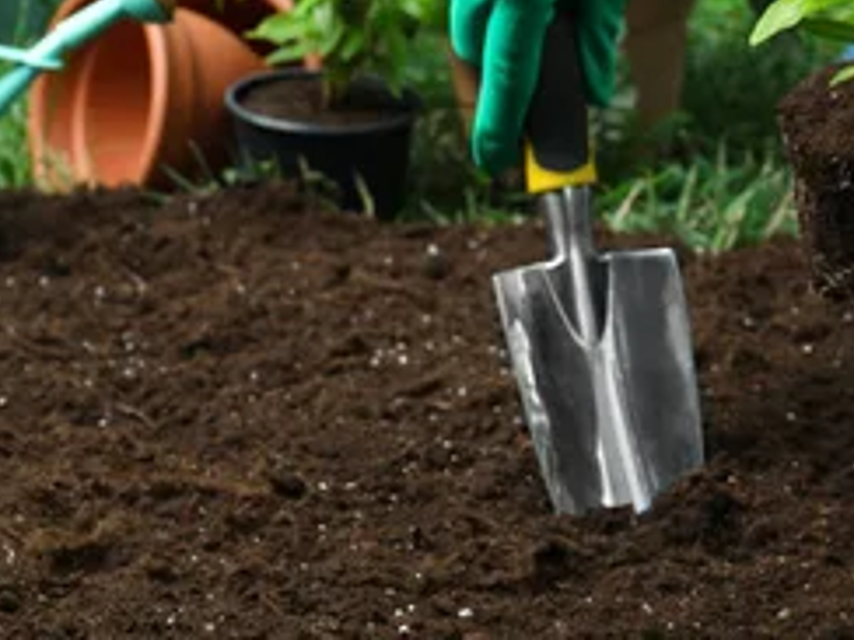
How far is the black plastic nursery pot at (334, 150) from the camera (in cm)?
252.0
